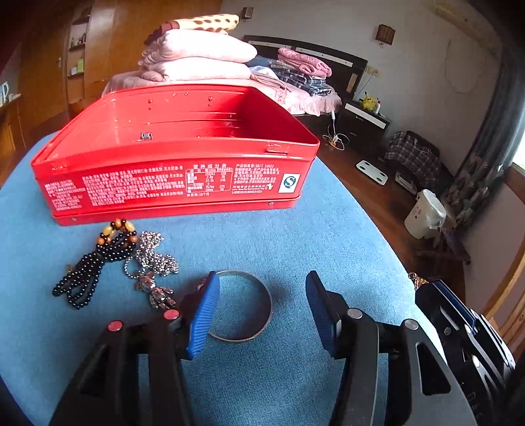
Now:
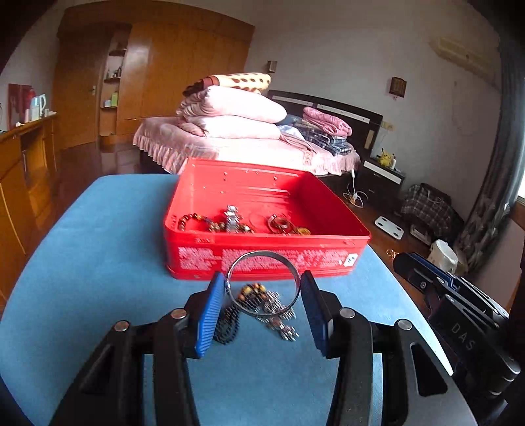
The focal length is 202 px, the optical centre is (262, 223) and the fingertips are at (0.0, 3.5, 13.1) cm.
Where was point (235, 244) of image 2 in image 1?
[92, 166]
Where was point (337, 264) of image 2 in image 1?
[264, 189]
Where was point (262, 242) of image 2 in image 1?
[127, 155]
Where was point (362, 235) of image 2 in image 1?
[304, 142]
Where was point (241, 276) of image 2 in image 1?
[114, 211]
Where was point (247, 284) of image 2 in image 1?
[110, 222]
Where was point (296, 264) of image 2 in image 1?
[188, 188]
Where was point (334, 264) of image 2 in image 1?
[259, 188]
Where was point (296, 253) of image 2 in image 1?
[183, 169]
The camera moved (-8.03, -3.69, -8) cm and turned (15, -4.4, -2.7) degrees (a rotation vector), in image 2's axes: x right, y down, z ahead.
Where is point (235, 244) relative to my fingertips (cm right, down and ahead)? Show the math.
Same point in image 1: (92, 166)
Lens distortion: too large to triangulate
Estimated depth ~ 19.0 cm
Right of the camera = (x - centre x) * depth / focal length = (235 - 262) * 19.0 / 202 = -2.5 cm
Down from the camera = (y - centre y) * depth / focal length = (244 - 223) * 19.0 / 202 = 2.0 cm
Offset = (right, down, depth) - fingertips = (-2.5, 2.0, 19.0) - (0.0, 3.5, 13.1) = (-2.5, -1.5, 5.9) cm
If I closed now, would that point be between the fingertips? no
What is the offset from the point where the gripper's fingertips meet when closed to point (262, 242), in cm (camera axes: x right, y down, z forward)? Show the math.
Same point in image 1: (127, 155)
Lens distortion: too large to triangulate
Estimated depth ~ 19.4 cm
Right of the camera = (x - centre x) * depth / focal length = (262 - 262) * 19.4 / 202 = 0.0 cm
Down from the camera = (y - centre y) * depth / focal length = (242 - 223) * 19.4 / 202 = 1.8 cm
Offset = (right, down, depth) - fingertips = (0.0, 1.8, 19.4) - (0.0, 3.5, 13.1) = (0.0, -1.7, 6.3) cm
If I closed now, would that point be between the fingertips? no
